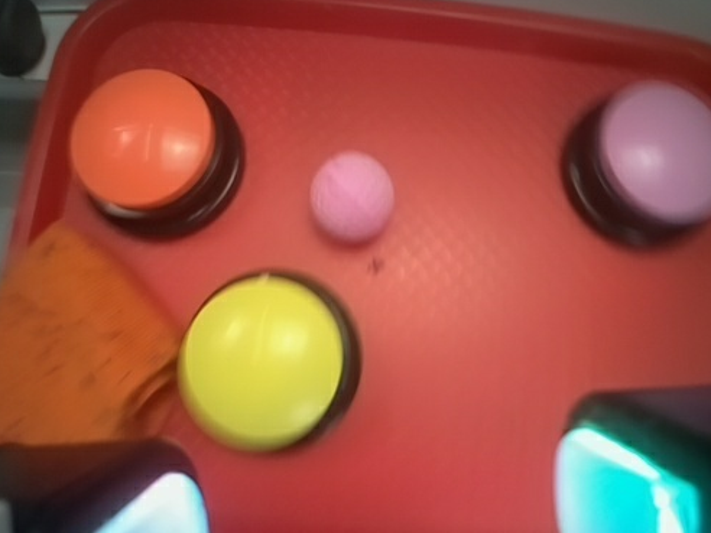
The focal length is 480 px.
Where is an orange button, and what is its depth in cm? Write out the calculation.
Position in the image: (143, 132)
Edges: (71, 139), (214, 139)
Size in the image = 214 − 71 = 143 px
Actual size ≈ 7.0 cm
Depth = focal length × actual size ÷ size in the image = 480 × 7.0 ÷ 143 = 23.5 cm
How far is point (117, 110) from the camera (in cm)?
21.9
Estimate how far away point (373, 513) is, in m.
0.229
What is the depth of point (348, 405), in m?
0.228
